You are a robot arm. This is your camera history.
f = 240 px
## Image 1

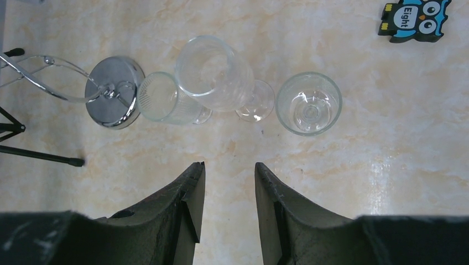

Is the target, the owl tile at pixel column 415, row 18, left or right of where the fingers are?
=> Right.
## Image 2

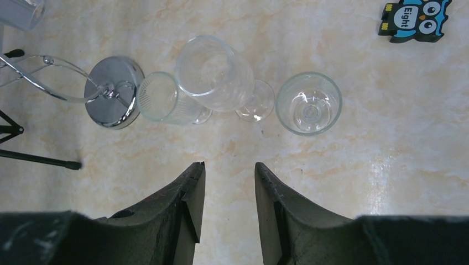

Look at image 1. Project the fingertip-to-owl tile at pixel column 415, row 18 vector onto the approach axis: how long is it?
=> Roughly 225 mm.
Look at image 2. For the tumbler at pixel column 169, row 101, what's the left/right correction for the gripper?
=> 80 mm left.
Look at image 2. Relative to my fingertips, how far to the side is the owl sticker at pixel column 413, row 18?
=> 232 mm right.
